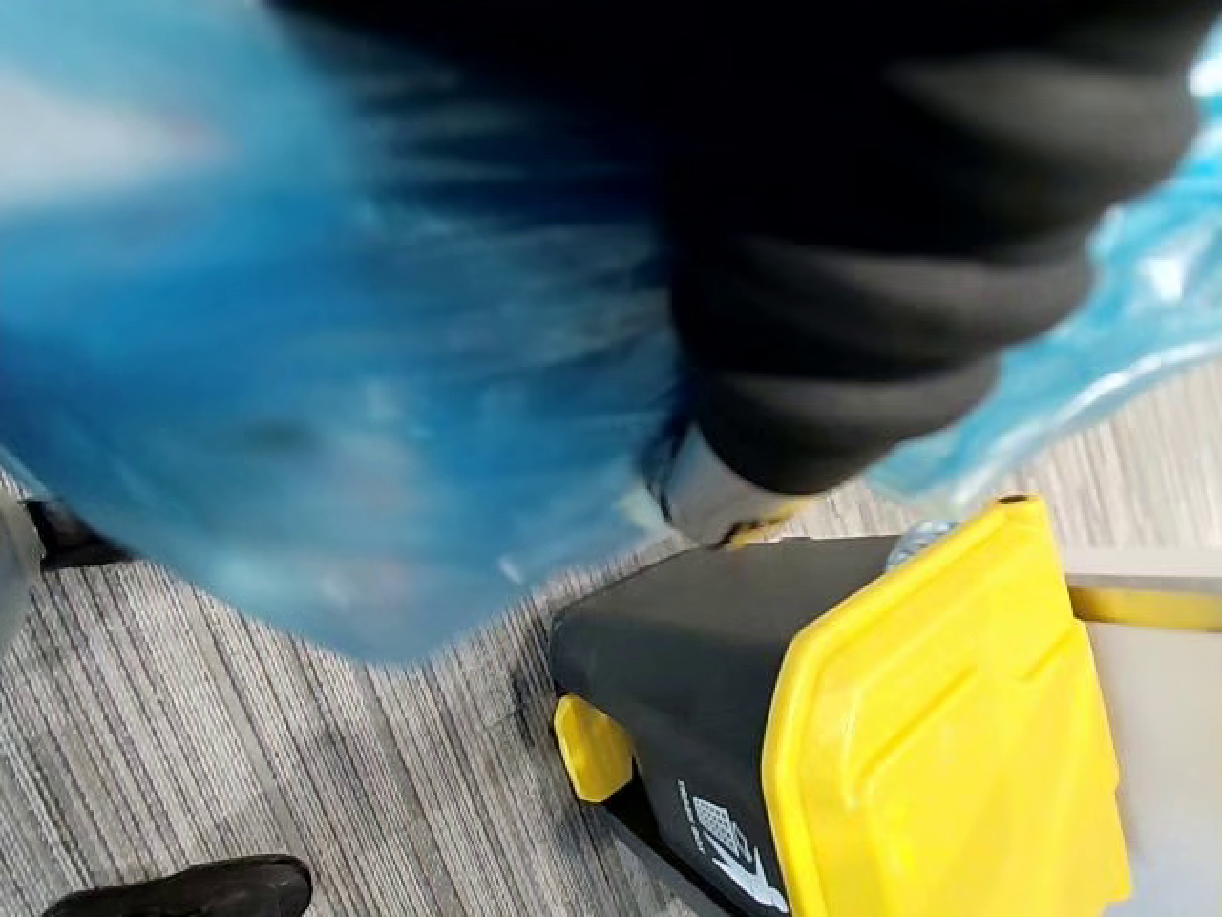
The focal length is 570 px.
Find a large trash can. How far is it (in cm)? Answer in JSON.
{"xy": [850, 740], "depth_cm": 27.3}
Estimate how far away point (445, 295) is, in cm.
7.2
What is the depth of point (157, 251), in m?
0.065
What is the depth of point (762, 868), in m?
0.350
